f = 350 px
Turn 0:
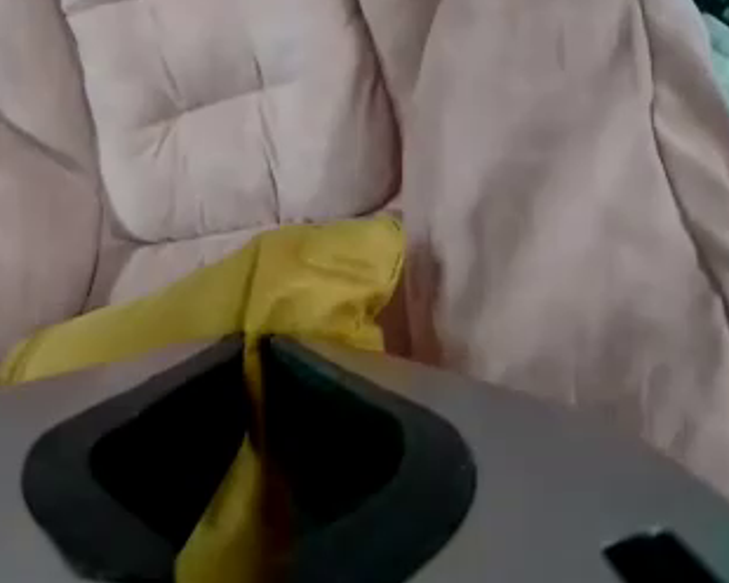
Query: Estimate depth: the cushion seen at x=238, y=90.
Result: Approximately 0.291 metres
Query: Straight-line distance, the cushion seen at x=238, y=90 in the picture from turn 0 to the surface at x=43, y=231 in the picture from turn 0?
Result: Approximately 0.262 metres
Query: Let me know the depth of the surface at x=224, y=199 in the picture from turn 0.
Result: Approximately 0.331 metres
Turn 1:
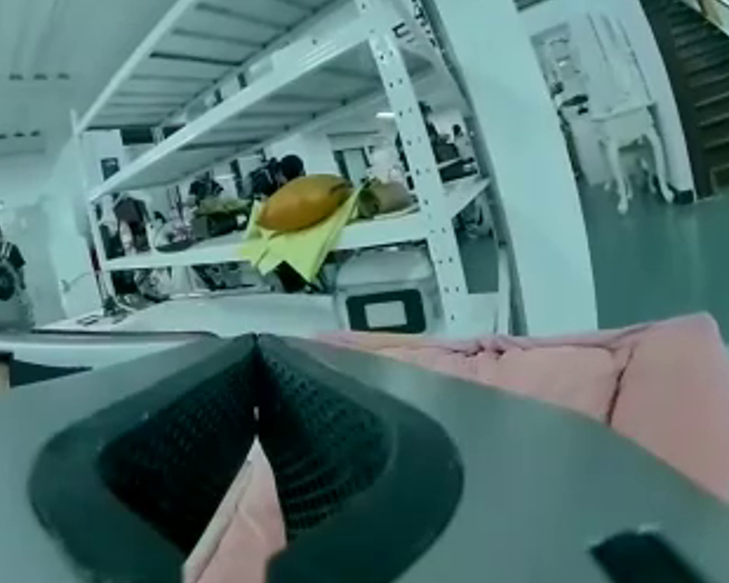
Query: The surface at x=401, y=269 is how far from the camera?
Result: Approximately 1.098 metres
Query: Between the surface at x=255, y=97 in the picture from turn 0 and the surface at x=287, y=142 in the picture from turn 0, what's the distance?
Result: Approximately 0.063 metres
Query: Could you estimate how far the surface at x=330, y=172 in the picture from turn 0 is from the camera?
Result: Approximately 0.296 metres
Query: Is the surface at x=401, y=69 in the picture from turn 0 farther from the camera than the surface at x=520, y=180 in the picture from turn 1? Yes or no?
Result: No
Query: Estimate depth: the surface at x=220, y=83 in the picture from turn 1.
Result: Approximately 1.511 metres
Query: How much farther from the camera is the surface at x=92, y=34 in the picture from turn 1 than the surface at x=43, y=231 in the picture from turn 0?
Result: 1.445 metres
